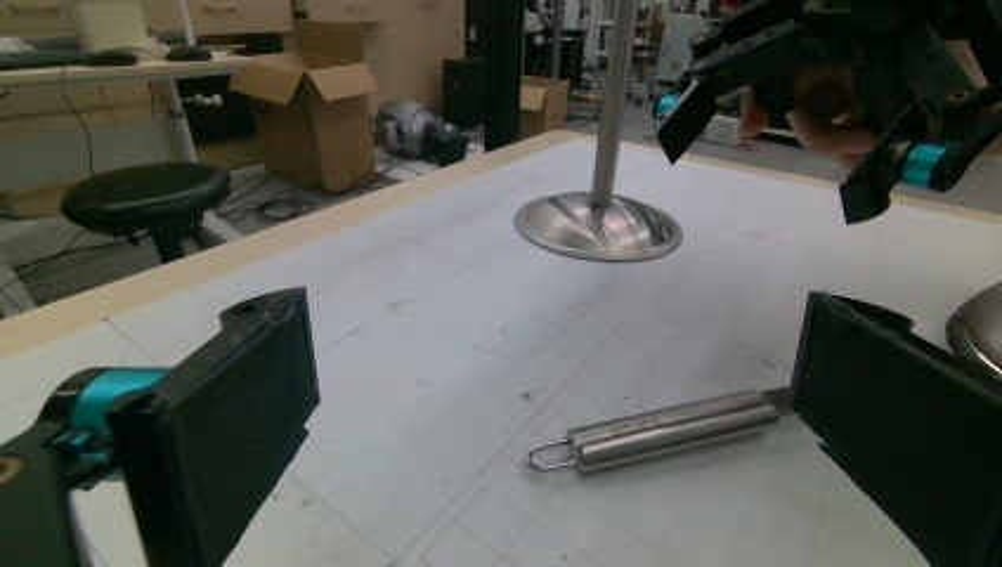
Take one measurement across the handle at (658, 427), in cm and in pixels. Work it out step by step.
Real size ≈ 1.8 cm
Edges: (655, 411), (665, 452)
Apparent size = √((665 - 655)² + (452 - 411)²) = 42 px
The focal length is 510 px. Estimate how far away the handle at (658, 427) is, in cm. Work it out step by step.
Distance from the camera = focal length · real size / apparent size = 510 · 1.8 / 42 = 21.9 cm
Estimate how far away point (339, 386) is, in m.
0.271
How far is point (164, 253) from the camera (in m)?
1.121
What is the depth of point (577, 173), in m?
0.608
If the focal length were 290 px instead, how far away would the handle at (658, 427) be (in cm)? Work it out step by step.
Distance from the camera = focal length · real size / apparent size = 290 · 1.8 / 42 = 12.4 cm
